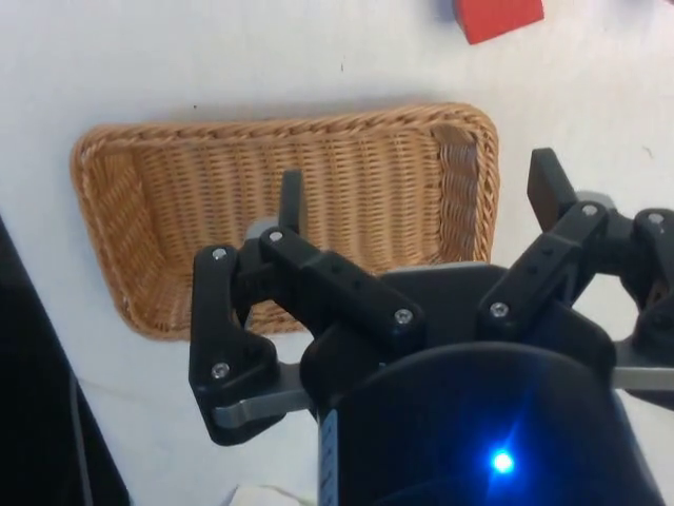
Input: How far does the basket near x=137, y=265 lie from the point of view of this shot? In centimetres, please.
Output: The camera is 52.0 centimeters from the basket near x=137, y=265.
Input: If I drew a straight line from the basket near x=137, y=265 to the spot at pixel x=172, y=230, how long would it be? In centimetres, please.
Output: 4.0 centimeters
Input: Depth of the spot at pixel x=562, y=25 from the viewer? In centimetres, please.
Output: Its depth is about 45.3 centimeters.
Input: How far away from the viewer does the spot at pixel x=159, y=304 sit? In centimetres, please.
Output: Somewhere near 54.3 centimeters.
